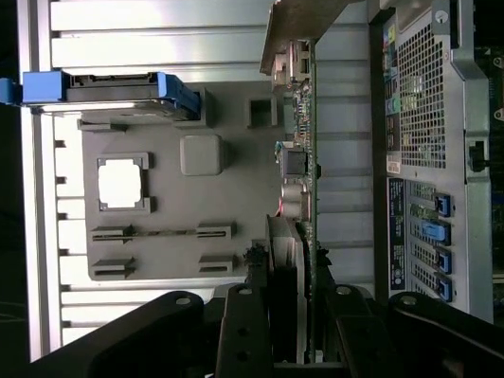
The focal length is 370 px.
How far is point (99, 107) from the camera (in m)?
0.255
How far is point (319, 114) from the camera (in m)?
0.406
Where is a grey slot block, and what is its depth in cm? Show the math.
Pixel: (114, 268)
Edge pixels: (91, 269), (133, 268)
Apparent size = √((133 - 91)² + (269 - 268)²) = 42 px
Physical size ≈ 4.2 cm
Depth = focal length · physical size / apparent size = 370 · 4.2 / 42 = 37.0 cm
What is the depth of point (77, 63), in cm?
40.8
